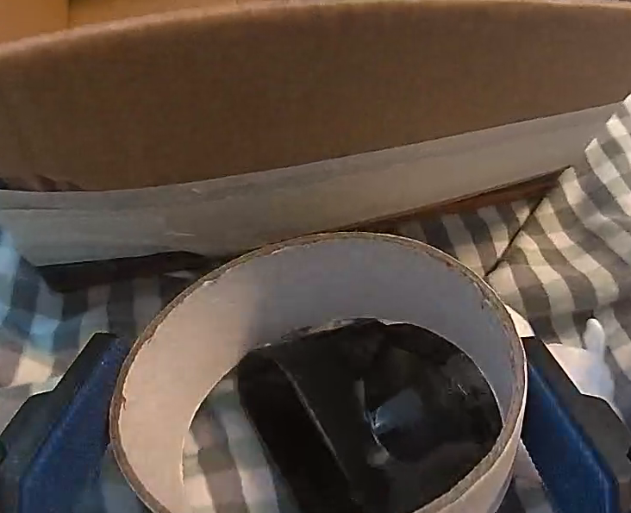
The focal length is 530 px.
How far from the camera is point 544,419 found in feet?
0.298

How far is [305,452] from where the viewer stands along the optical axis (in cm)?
13.2

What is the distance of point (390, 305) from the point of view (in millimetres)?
137

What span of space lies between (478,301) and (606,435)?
4.4 cm

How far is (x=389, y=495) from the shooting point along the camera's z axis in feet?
0.410

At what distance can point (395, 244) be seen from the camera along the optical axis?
122mm

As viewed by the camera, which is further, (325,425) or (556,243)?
(556,243)

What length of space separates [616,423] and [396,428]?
0.064 meters

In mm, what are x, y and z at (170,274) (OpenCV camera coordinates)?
(-48, 6, 171)

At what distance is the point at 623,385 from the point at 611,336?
2.1 centimetres

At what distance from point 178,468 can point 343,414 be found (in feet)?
0.146

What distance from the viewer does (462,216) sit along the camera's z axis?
0.202m

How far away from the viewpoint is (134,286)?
168mm

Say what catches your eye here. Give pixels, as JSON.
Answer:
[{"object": "cardboard tape ring", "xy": [337, 299]}, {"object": "open cardboard box", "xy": [268, 92]}]

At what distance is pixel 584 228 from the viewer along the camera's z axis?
206 millimetres

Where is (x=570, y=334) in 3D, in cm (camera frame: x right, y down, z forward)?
(9.3, 3.0, 17.8)

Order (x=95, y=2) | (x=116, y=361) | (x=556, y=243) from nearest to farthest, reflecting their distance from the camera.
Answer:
(x=116, y=361)
(x=556, y=243)
(x=95, y=2)

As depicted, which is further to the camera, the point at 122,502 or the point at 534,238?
the point at 534,238
